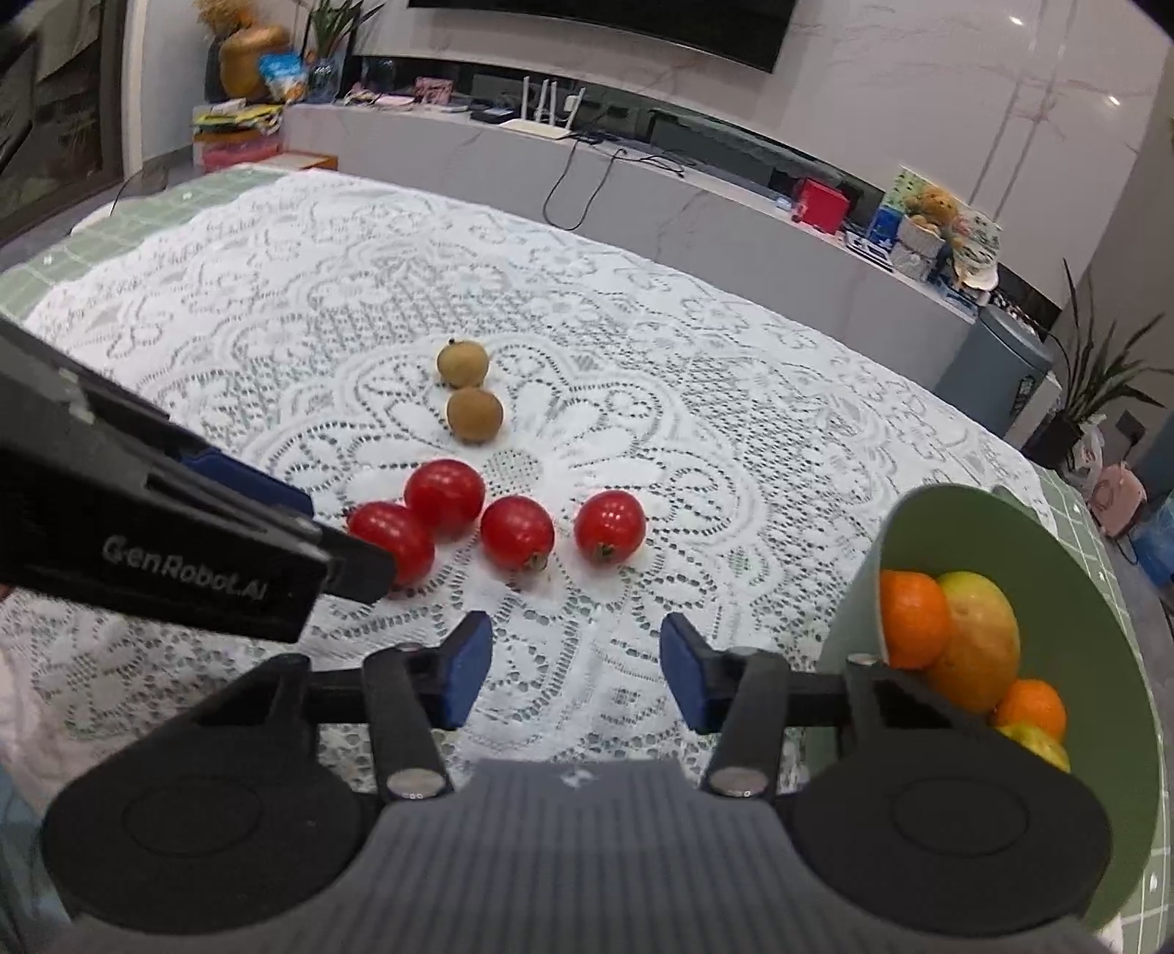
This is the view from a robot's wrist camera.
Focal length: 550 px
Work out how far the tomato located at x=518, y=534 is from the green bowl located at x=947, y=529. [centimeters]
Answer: 18.5 cm
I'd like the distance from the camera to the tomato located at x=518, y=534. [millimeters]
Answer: 207 mm
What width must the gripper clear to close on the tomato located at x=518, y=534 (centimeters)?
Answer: 2.9 cm
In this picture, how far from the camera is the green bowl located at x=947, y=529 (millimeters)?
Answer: 202 mm
